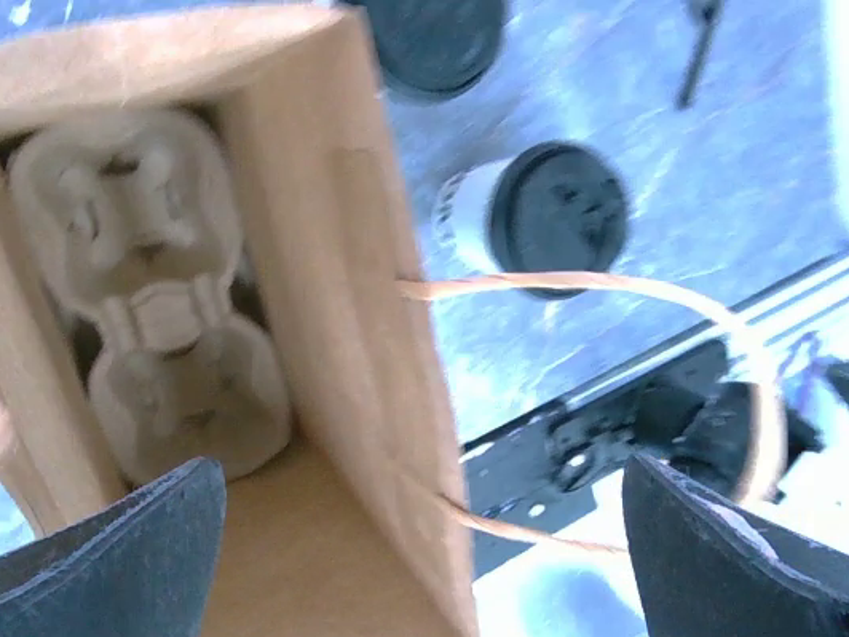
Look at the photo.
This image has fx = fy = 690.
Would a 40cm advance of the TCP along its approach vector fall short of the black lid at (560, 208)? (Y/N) N
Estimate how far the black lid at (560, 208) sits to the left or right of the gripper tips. right 7.7cm
